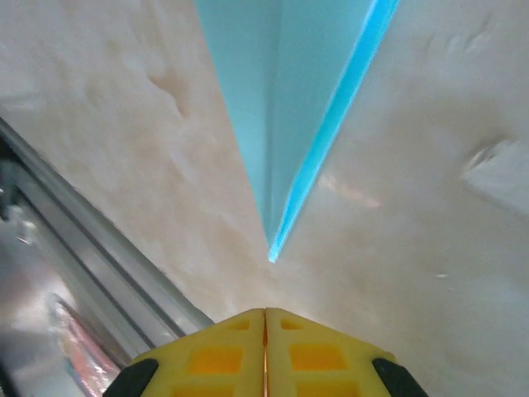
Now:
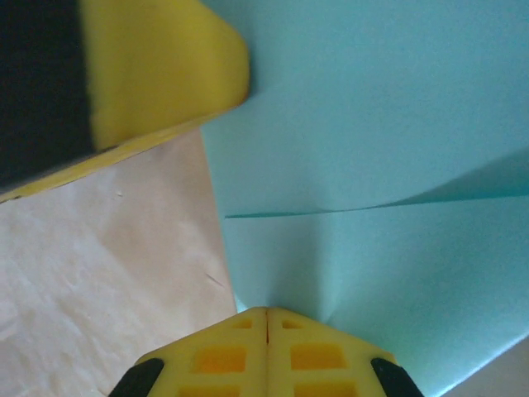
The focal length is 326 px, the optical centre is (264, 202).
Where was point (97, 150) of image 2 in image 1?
moved
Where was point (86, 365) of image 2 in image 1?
[138, 49]
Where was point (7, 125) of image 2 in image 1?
out of view
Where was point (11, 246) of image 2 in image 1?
out of view
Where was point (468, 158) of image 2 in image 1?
out of view
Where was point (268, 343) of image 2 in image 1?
on the gripper
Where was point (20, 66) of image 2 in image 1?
out of view
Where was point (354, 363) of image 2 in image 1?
on the gripper
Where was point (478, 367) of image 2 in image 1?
out of view
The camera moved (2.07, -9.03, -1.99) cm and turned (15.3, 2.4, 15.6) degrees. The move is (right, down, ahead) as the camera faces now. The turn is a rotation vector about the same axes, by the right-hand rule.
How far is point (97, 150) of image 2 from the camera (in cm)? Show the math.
In image 1: it moved, so can't triangulate
Depth by eye ≈ 5.3 cm
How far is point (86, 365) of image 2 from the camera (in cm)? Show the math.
In image 1: (138, 49)
Lens distortion: small
Corrected for the turn = (138, 49) rotated by (-15.3, -2.4, -15.6) degrees = (108, 181)
Disparity in y = 181 − 365 = -184 px
Pixels from centre = 181 − 202 = -21 px
Depth = (focal length × move down − pixels from centre × move ahead) ÷ disparity = (326 × (-9.03) − (-21) × (-1.99)) ÷ (-184) = (-2943.78 − 41.79) ÷ (-184) = -2985.57 ÷ (-184) = 16.2 cm
